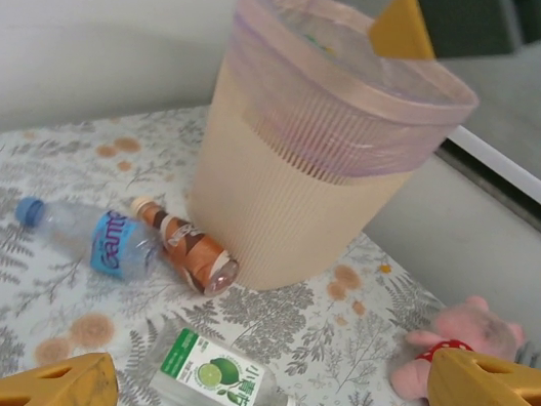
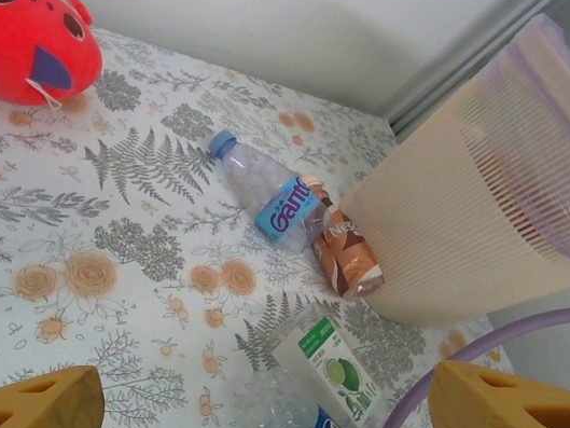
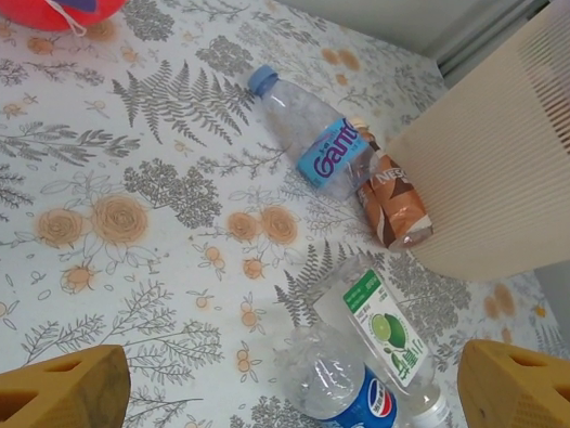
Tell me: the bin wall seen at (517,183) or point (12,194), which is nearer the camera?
Point (12,194).

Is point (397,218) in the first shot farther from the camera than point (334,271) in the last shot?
Yes.

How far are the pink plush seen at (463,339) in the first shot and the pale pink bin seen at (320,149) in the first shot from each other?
Roughly 13 in.

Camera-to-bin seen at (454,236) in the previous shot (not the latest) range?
Roughly 17 in.

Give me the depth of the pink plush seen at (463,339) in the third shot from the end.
Roughly 20 in.

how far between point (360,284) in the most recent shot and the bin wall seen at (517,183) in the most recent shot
Roughly 7 in.

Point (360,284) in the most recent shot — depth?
Roughly 15 in.

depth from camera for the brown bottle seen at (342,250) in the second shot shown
Roughly 19 in.

